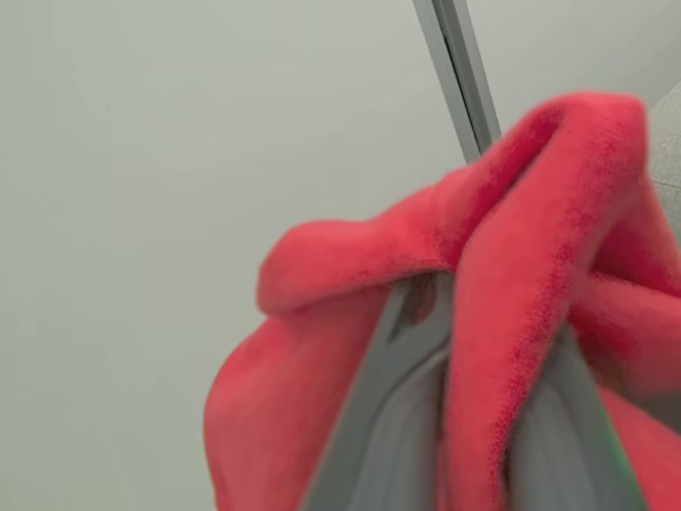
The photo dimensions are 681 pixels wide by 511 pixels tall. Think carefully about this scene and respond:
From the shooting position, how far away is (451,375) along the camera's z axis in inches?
3.11

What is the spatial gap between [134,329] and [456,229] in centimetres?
56.5

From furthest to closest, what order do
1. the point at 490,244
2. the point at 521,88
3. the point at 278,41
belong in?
the point at 521,88 > the point at 278,41 > the point at 490,244

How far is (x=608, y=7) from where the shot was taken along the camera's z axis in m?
0.863

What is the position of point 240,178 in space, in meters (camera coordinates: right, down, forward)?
(-0.088, -0.072, 0.634)

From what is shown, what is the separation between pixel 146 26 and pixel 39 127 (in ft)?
0.365

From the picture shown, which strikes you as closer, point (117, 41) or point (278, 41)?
point (117, 41)

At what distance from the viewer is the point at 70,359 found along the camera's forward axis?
1.961 ft

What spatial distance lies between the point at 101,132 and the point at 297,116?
0.561ft

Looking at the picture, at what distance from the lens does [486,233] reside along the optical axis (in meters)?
0.085

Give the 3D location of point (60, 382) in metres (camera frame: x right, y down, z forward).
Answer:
(-0.220, 0.100, 0.599)

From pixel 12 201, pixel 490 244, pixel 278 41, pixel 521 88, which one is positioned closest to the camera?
pixel 490 244

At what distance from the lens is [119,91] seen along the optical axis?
560 mm

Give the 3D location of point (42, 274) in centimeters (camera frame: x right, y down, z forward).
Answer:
(-22.4, 1.2, 56.9)

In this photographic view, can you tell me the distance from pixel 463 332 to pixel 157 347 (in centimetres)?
58.5

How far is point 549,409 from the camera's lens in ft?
0.236

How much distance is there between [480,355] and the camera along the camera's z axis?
3.03 inches

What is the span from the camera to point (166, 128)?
58.6cm

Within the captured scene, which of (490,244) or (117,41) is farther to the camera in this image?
(117,41)

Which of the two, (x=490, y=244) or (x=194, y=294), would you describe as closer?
(x=490, y=244)

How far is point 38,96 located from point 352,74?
10.86 inches

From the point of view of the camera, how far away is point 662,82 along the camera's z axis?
0.984 meters

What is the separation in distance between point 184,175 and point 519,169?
1.782 ft
